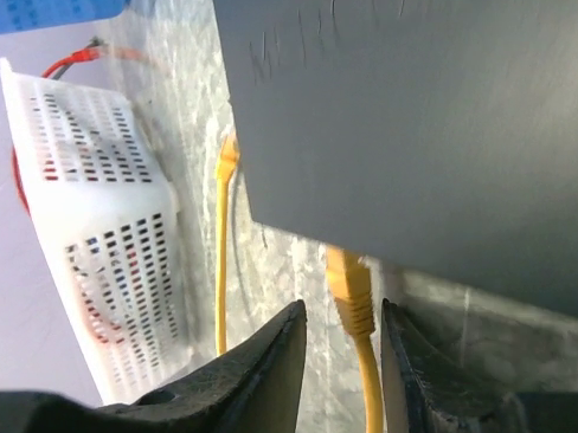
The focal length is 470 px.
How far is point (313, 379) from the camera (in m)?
0.23
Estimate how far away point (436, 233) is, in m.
0.09
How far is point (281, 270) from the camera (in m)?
0.23
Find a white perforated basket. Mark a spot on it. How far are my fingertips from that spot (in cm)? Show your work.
Where the fingertips would meet: pixel (341, 314), depth ≈ 14.9 cm
White perforated basket: pixel (101, 196), depth ≈ 35.9 cm
Ahead = object depth - fingertip depth = 35.9 - 14.9 = 21.0 cm
Right of the fingertips ≈ -19.5 cm
Down from the fingertips ≈ -6.5 cm
Straight-line distance = √(ahead² + right² + down²) = √(21.0² + (-19.5)² + (-6.5)²) = 29.4 cm
